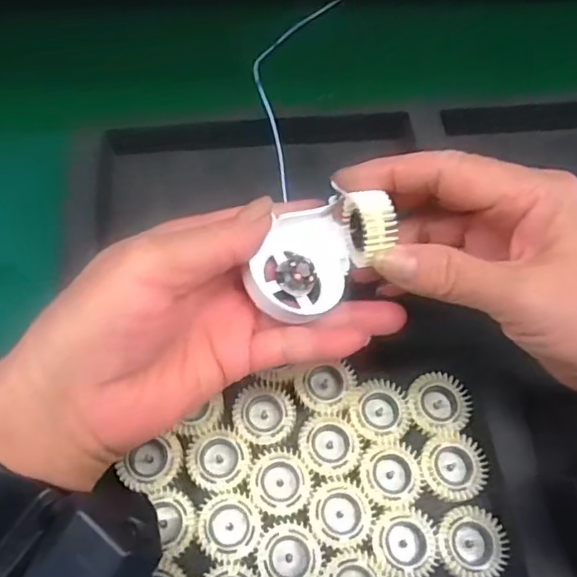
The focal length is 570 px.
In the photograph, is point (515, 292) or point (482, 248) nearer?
point (515, 292)

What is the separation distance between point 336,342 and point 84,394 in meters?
0.103

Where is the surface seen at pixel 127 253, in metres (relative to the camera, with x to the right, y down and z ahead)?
(-0.057, -0.012, 0.199)

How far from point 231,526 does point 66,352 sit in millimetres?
127

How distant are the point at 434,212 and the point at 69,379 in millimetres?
175

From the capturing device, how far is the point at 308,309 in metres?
0.250

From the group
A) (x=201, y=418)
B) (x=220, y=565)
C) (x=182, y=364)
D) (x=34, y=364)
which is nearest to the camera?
(x=34, y=364)

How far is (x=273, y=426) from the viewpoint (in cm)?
28.9

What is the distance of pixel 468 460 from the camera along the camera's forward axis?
0.287m

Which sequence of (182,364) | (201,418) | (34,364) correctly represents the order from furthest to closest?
(201,418), (182,364), (34,364)

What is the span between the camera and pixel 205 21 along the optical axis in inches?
22.01

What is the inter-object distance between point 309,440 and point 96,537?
13.0 centimetres

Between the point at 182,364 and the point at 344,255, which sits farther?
the point at 344,255

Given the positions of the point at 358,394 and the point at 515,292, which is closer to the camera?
the point at 515,292

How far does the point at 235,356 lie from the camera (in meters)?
0.240

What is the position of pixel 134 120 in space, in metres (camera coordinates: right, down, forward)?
(-0.137, -0.150, 0.506)

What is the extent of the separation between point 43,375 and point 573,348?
18.9 centimetres

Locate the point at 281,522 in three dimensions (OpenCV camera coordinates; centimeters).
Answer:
(-0.3, 11.0, 26.8)

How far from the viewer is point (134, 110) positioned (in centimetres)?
51.0

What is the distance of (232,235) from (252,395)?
10.4cm

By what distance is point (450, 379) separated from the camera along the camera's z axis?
0.304 metres

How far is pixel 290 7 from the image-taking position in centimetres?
57.1

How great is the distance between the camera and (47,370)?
194 millimetres
